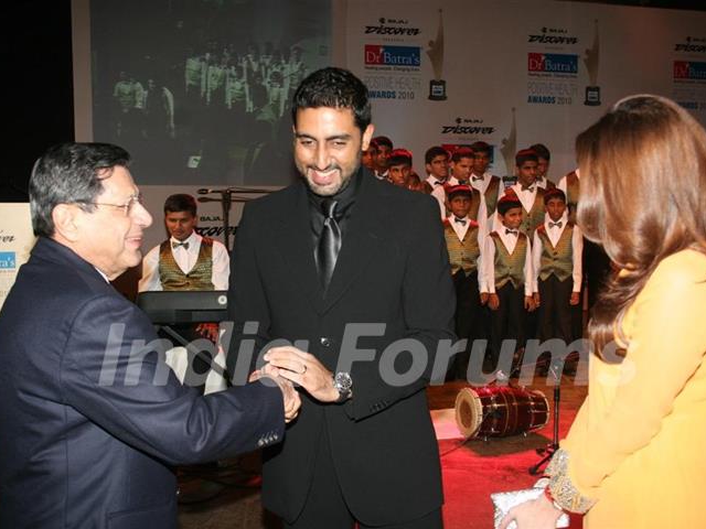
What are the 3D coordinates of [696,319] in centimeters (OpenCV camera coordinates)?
(73, 12, 141)

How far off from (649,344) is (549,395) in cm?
524

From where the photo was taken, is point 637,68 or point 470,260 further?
point 637,68

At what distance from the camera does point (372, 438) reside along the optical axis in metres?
2.02

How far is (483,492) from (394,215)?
114 inches

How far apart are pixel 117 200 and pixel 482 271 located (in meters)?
6.22

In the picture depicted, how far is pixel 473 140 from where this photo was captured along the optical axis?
9.67 m

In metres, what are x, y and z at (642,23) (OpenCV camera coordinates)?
(4.49, -3.74, 10.34)

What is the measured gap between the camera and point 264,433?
1.82m

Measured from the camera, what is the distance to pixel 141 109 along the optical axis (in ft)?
27.7

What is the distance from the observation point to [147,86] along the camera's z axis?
8452 mm

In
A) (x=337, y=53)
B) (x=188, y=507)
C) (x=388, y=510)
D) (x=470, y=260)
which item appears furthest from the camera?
(x=337, y=53)

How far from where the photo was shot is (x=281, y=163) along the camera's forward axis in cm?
895

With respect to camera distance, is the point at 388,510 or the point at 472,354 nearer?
the point at 388,510

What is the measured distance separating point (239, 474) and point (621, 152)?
3.89 m

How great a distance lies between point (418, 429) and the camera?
2.10 meters

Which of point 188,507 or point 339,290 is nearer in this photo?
point 339,290

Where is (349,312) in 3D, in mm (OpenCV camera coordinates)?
(-11, 145, 2036)

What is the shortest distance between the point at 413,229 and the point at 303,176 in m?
0.39

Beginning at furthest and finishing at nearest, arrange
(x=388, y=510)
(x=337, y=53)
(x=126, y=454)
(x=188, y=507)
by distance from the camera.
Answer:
(x=337, y=53)
(x=188, y=507)
(x=388, y=510)
(x=126, y=454)

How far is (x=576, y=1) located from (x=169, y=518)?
33.5 feet

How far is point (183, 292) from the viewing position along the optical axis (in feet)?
10.9

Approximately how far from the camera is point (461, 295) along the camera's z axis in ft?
24.9
